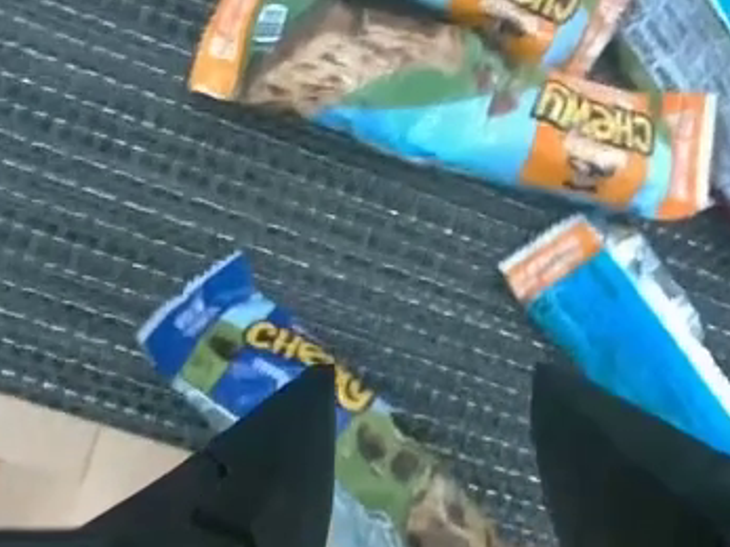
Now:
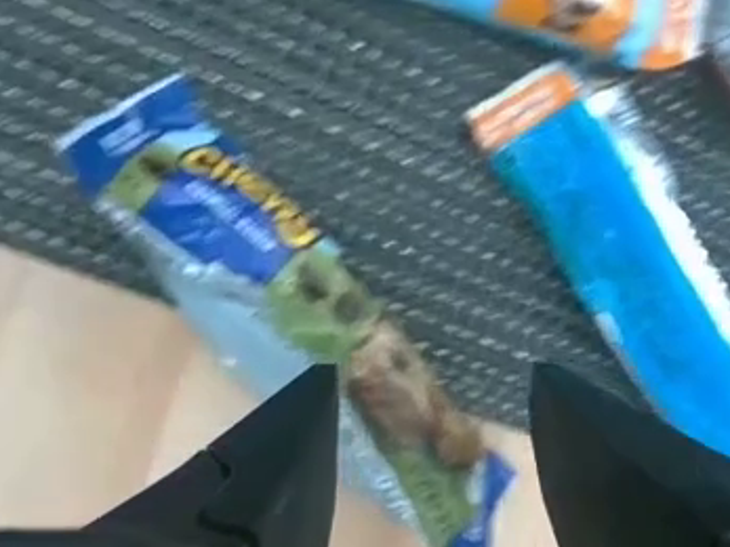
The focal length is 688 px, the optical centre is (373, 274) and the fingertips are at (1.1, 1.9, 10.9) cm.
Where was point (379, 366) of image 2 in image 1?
[437, 519]
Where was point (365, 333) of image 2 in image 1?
[421, 488]
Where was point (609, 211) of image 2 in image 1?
[640, 349]
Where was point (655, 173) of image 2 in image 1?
[680, 313]
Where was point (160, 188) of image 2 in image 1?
[230, 367]
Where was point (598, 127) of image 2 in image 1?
[624, 273]
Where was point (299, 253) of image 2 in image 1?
[358, 415]
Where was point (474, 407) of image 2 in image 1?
[527, 543]
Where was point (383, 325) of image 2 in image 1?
[437, 477]
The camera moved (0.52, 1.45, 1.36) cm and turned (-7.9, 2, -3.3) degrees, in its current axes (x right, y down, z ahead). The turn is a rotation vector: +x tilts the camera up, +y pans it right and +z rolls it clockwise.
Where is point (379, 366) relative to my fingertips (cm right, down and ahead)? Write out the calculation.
In image 1: (437, 519)
Lens distortion: small
Corrected for the turn = (437, 519) rotated by (7.9, -2, 3.3) degrees = (400, 419)
Shift in y = 419 - 366 = 53 px
Pixels from centre = 419 - 274 = 145 px
Depth = (focal length × move down - pixels from centre × move ahead) / shift = (688 × 1.45 - 145 × 1.36) / 53 = (997.6 - 197.2) / 53 = 800.4 / 53 = 15.1 cm
Right of the camera = (x - centre x) × depth / focal length = (379 - 373) × 15.1 / 688 = 0.1 cm
Down from the camera = (y - centre y) × depth / focal length = (366 - 274) × 15.1 / 688 = 2.0 cm
Offset = (right, down, depth) - fingertips = (0.1, 2.0, 15.1) - (1.1, 1.9, 10.9) = (-1.0, 0.1, 4.2) cm
Would the fingertips close on that exact spot? no
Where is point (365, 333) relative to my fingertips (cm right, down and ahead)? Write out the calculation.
In image 1: (421, 488)
Lens distortion: small
Corrected for the turn = (421, 488) rotated by (7.9, -2, 3.3) degrees = (386, 389)
Shift in y = 389 - 333 = 56 px
Pixels from centre = 389 - 274 = 115 px
Depth = (focal length × move down - pixels from centre × move ahead) / shift = (688 × 1.45 - 115 × 1.36) / 56 = (997.6 - 156.4) / 56 = 841.2 / 56 = 15.0 cm
Right of the camera = (x - centre x) × depth / focal length = (365 - 373) × 15.0 / 688 = -0.2 cm
Down from the camera = (y - centre y) × depth / focal length = (333 - 274) × 15.0 / 688 = 1.3 cm
Offset = (right, down, depth) - fingertips = (-0.2, 1.3, 15.0) - (1.1, 1.9, 10.9) = (-1.3, -0.6, 4.1) cm
Would the fingertips close on that exact spot? no
